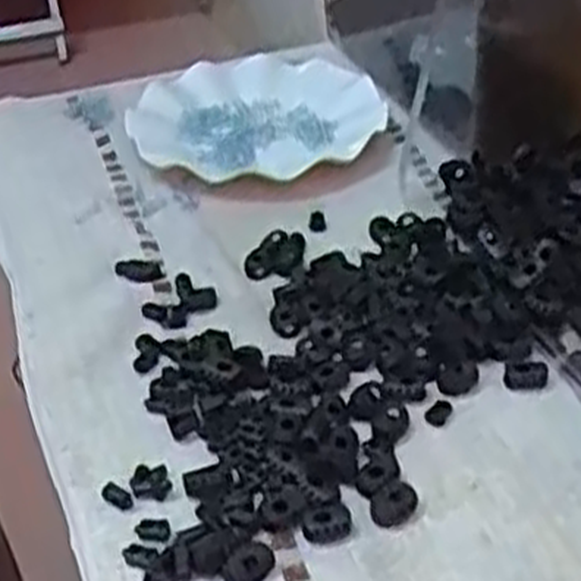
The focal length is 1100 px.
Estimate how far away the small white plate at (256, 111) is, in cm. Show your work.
Endpoints: (124, 121), (388, 114)
True size: about 18.8 cm
Apparent size = sqrt((388 - 124)^2 + (121 - 114)^2) = 264 px
Distance = focal length * true size / apparent size = 1100 * 18.8 / 264 = 78.3 cm
